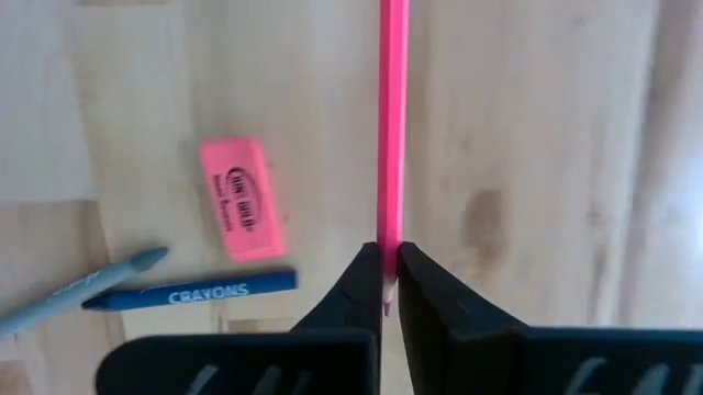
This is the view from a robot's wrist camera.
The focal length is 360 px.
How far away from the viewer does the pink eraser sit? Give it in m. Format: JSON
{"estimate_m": 0.139}
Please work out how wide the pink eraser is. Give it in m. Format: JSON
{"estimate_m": 0.023}
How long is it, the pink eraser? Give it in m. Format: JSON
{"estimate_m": 0.049}
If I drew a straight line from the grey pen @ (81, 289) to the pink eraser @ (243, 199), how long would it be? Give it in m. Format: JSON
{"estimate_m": 0.074}
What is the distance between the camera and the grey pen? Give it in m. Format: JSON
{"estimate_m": 0.140}
